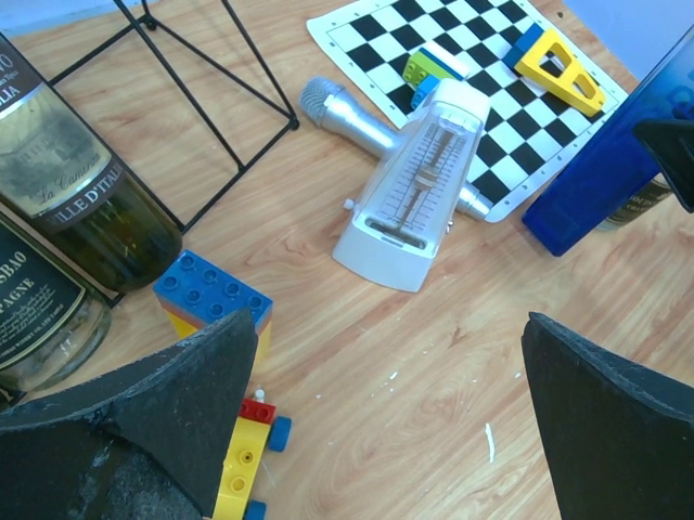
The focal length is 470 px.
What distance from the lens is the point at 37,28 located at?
511 mm

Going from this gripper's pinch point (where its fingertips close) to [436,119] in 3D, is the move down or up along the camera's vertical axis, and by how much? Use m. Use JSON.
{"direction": "up", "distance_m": 0.111}

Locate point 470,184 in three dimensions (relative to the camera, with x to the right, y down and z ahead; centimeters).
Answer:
(13.2, -8.0, 49.0)

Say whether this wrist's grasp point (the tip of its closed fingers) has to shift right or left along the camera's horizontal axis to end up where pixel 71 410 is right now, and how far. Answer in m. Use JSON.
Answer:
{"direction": "left", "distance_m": 0.056}

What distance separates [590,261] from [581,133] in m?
0.19

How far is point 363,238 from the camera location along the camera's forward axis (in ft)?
1.35

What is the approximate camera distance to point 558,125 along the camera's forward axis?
0.59m

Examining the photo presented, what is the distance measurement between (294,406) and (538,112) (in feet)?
1.55

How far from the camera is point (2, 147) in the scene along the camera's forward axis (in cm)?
29.9

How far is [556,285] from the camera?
1.608 feet

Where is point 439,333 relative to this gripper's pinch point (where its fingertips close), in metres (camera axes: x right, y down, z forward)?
(0.077, 0.052, 0.298)

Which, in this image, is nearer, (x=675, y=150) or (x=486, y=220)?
(x=675, y=150)

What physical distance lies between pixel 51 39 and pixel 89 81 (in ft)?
0.21

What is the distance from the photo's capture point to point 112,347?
39.9 centimetres

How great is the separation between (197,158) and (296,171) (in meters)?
0.10

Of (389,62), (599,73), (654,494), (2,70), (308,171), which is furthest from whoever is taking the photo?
(599,73)

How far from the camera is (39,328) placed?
12.45 inches

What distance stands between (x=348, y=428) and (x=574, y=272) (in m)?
0.30

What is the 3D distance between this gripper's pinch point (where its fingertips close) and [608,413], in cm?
7.3

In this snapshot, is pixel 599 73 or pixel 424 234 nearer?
pixel 424 234

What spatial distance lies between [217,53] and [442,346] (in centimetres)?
40.3

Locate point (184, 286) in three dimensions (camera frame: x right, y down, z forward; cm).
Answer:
(-9.5, 1.6, 28.8)

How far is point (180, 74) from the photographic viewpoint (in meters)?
0.52

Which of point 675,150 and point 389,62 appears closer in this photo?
point 675,150

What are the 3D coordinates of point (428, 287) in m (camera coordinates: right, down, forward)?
(0.083, 0.028, 0.464)

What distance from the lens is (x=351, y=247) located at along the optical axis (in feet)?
1.41

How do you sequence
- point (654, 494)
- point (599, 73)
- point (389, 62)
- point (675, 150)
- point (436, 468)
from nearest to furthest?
1. point (654, 494)
2. point (675, 150)
3. point (436, 468)
4. point (389, 62)
5. point (599, 73)
